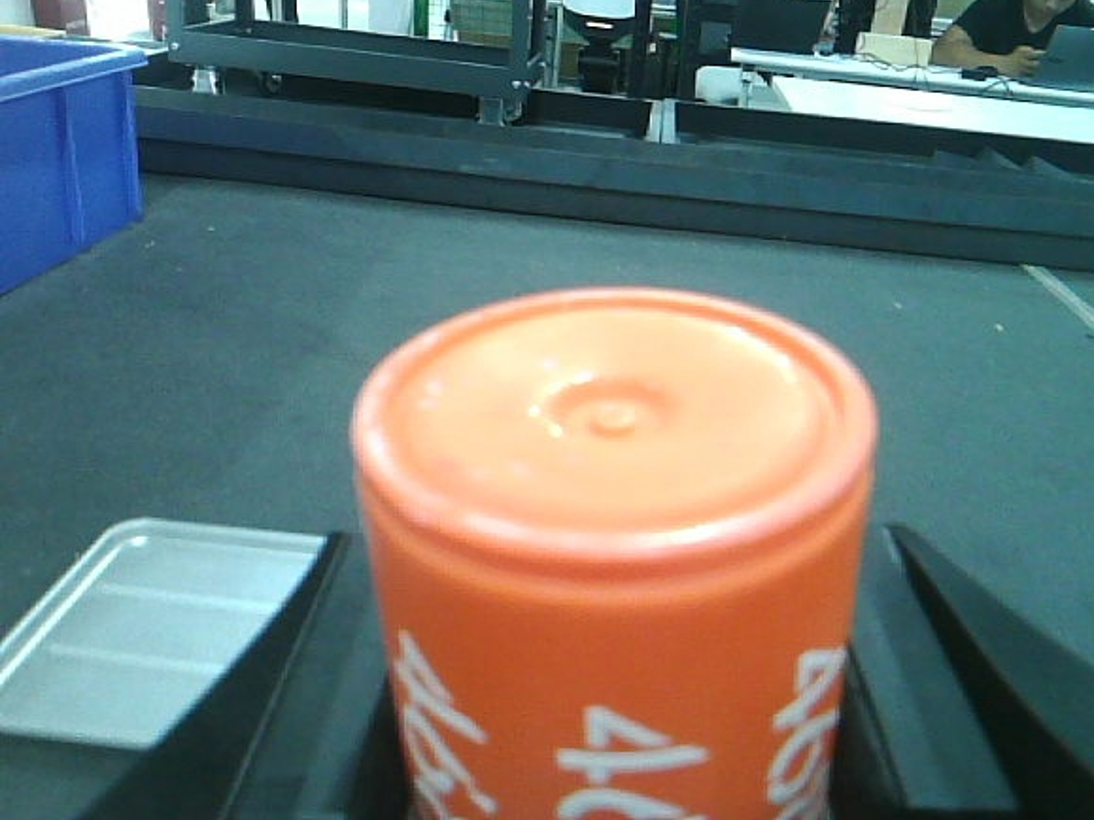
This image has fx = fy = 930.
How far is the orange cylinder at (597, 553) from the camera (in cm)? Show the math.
Real span ≈ 4.4 cm
Edges: (371, 553), (858, 553)
Apparent span = 858 − 371 = 487 px
Distance = focal length × real span ÷ apparent span = 930 × 4.4 ÷ 487 = 8.4 cm
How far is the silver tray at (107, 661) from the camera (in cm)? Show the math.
Real span ≈ 14.5 cm
Edges: (37, 736), (235, 528)
Apparent span = √((235 − 37)² + (736 − 528)²) = 287 px
Distance = focal length × real span ÷ apparent span = 930 × 14.5 ÷ 287 = 47.0 cm
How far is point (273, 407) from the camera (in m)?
0.662
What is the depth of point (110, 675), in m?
0.427
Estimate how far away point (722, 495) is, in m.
0.077
